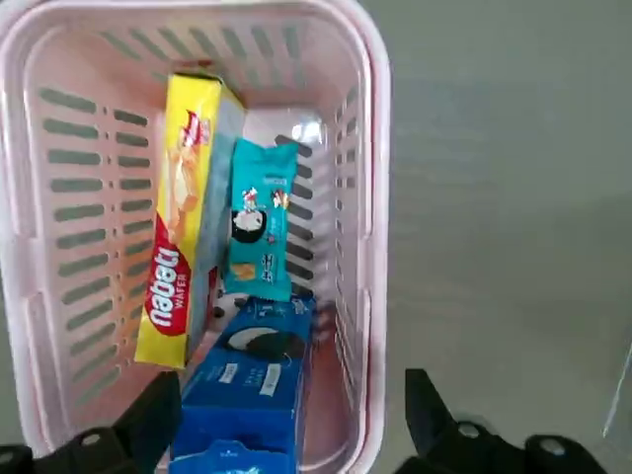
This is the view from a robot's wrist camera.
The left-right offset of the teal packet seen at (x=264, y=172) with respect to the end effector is 1.4 inches to the left.
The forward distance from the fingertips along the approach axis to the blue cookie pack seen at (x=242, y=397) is 1.1 inches.
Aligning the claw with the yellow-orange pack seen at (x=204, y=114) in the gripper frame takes 2.4 inches to the left and 4.8 inches up.
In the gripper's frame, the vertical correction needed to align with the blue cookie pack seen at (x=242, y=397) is 1.1 inches down.
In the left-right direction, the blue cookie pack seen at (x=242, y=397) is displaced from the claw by 1.1 inches to the left.
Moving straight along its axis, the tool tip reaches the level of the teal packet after 6.3 inches.
